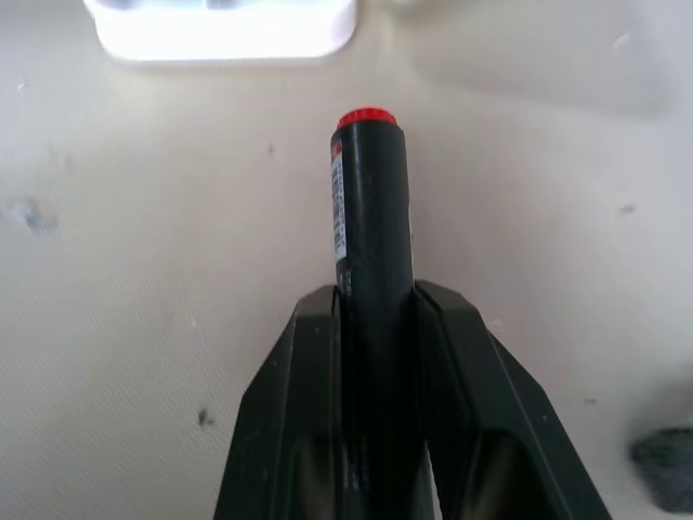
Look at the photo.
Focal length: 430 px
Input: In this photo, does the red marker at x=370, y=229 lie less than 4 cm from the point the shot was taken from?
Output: no
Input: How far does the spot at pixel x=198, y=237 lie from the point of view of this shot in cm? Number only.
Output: 11.4
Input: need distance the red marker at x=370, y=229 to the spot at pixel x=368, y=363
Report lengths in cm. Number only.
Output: 2.7
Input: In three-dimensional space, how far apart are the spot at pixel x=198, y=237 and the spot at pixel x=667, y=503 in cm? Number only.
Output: 12.5
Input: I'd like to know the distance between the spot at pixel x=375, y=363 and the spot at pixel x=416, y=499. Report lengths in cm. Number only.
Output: 2.5
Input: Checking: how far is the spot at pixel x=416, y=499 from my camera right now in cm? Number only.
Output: 7.6
